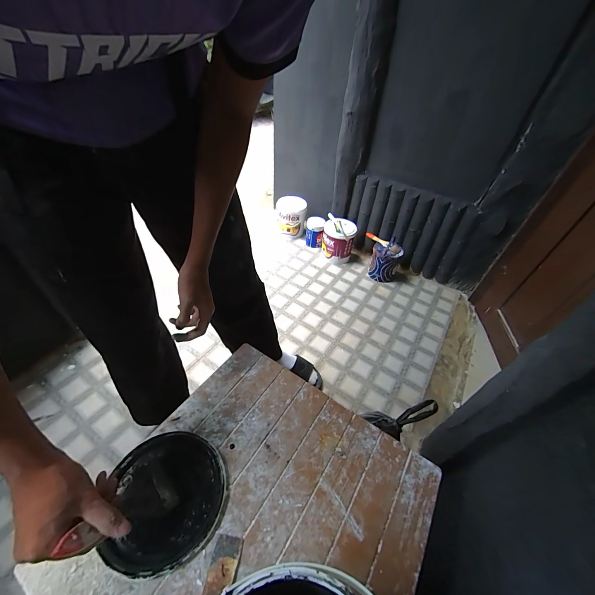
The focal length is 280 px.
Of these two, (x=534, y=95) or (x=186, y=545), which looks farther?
(x=534, y=95)

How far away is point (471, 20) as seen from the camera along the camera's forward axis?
1039mm

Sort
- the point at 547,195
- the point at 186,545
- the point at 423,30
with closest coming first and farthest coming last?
1. the point at 186,545
2. the point at 547,195
3. the point at 423,30

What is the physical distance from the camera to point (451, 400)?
43.43 inches

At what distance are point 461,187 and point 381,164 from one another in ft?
1.257

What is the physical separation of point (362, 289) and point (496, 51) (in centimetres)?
103.9

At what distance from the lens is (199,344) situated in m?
1.150

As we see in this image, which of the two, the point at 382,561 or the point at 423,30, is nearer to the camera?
the point at 382,561

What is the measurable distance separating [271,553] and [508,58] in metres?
1.493

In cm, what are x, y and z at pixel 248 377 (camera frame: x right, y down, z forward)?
(-10.4, 16.7, 57.8)

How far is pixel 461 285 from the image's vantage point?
1.506 meters

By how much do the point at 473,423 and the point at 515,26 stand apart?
1265 millimetres

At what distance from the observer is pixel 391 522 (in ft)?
1.388

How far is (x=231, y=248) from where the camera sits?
602 mm

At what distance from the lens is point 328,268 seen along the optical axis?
1583mm

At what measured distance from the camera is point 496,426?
21.15 inches

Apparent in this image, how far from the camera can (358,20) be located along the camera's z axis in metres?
1.075

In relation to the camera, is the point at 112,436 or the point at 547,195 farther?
the point at 547,195

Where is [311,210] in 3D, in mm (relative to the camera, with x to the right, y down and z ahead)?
(86, -535, 1702)

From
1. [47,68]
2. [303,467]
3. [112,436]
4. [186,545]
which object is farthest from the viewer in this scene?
[112,436]

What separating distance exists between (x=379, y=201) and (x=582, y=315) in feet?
3.767

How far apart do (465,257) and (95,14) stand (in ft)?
5.055

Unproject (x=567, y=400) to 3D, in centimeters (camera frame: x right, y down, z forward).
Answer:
(40.7, 15.6, 41.6)
